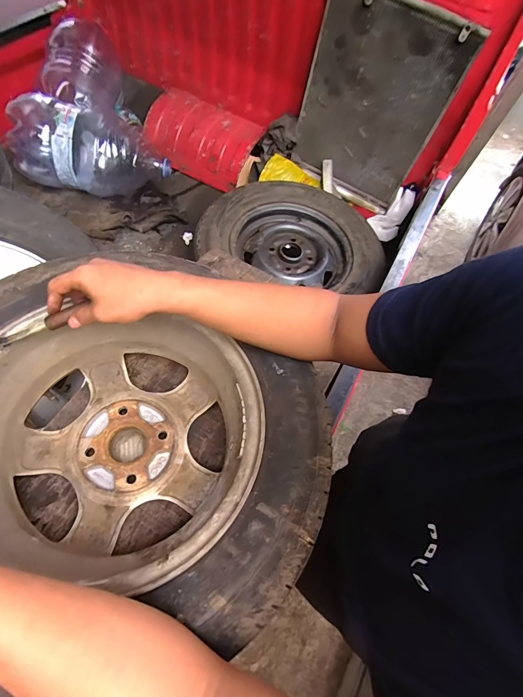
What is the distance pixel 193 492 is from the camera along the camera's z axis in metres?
0.473

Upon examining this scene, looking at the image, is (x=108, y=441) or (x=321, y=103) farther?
(x=321, y=103)

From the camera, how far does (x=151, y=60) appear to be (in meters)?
1.307

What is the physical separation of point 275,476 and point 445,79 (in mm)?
1040

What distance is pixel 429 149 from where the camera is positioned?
1.106 m

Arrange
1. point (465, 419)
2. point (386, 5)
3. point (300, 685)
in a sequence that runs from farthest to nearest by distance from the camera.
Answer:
1. point (300, 685)
2. point (386, 5)
3. point (465, 419)

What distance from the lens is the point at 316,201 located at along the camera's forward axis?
3.575 ft

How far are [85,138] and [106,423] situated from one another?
1091mm

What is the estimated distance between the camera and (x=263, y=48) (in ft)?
3.692

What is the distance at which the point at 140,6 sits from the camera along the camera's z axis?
3.920 ft

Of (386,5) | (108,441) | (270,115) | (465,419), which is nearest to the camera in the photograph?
(465,419)

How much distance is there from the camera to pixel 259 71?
1.196 meters

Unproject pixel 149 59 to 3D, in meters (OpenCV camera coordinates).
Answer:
(-0.414, -1.049, 1.307)

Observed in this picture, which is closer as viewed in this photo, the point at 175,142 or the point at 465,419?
the point at 465,419

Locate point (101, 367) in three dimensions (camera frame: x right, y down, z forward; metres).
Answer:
(-0.253, 0.032, 0.536)

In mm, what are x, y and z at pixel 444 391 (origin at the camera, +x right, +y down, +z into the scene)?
(133, 32, 260)

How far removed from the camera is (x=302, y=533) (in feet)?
1.142

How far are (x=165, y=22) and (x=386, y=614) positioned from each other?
1631 mm

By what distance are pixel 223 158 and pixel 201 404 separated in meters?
1.053

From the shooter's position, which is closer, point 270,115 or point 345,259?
point 345,259

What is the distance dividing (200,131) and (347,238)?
2.313 feet

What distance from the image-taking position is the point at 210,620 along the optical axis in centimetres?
29.6

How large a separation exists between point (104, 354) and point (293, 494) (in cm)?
34.8
